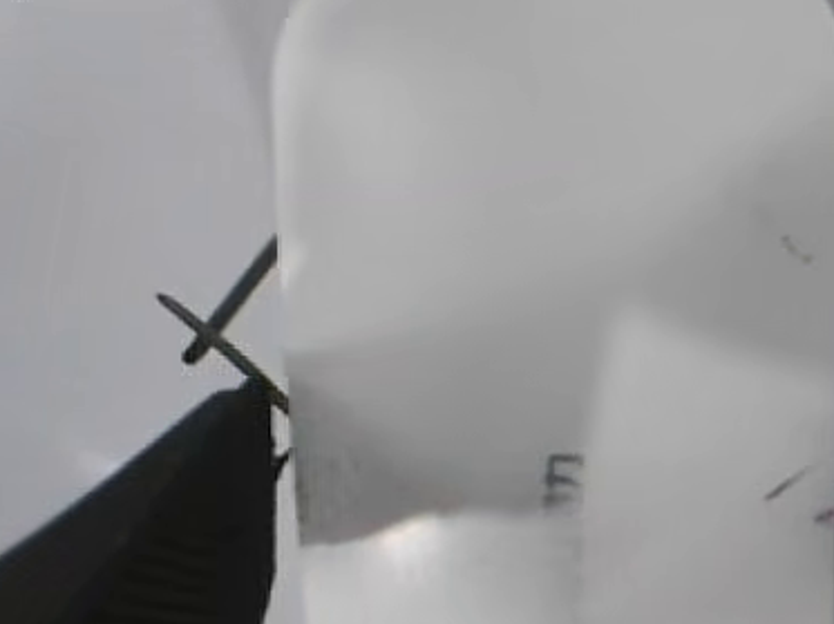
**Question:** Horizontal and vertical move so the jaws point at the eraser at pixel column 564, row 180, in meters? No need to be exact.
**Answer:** left 0.00 / up 0.03

